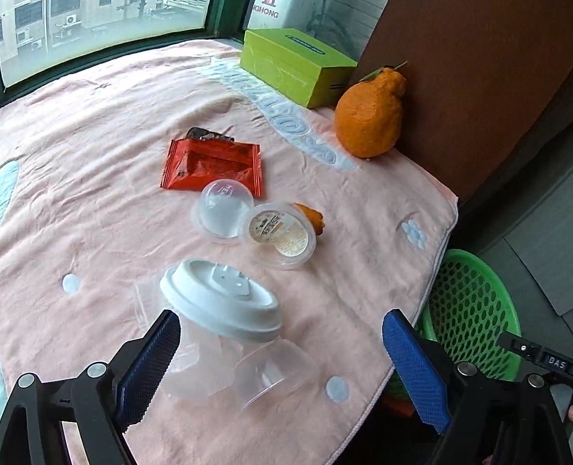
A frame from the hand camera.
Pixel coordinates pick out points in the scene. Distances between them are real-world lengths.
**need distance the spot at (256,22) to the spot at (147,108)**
72.9 centimeters

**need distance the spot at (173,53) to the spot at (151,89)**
18.7 centimeters

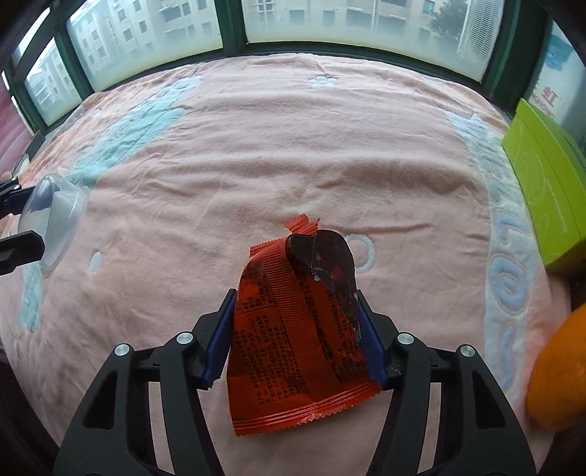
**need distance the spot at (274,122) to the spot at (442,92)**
30.2 centimeters

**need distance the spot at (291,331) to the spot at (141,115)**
39.2 centimeters

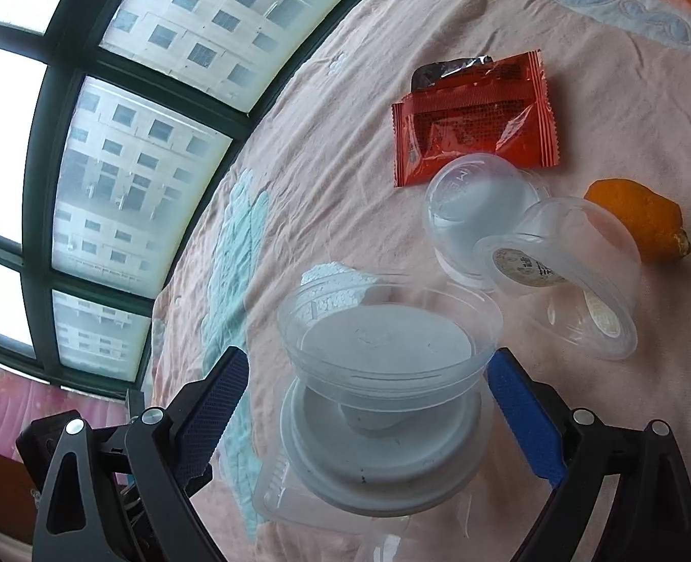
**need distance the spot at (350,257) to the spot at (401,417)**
14.0 centimeters

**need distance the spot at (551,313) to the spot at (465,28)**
23.7 centimeters

